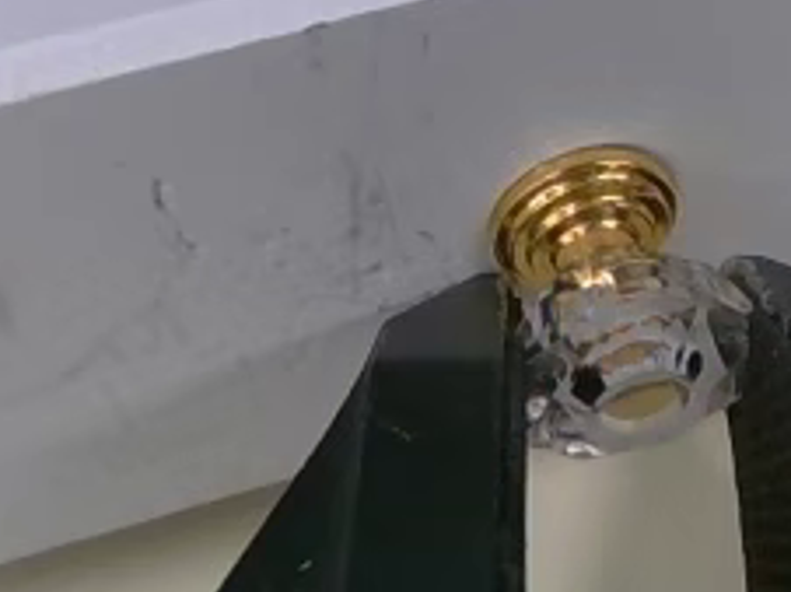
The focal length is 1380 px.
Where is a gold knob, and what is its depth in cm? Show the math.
Location: (596, 204)
Opposite edges: (495, 249), (672, 182)
Size in the image = √((672 - 495)² + (249 - 182)²) = 189 px
Physical size ≈ 1.3 cm
Distance = focal length · physical size / size in the image = 1380 · 1.3 / 189 = 9.5 cm
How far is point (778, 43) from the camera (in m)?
0.091
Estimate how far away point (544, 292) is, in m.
0.092
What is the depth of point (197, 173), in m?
0.087
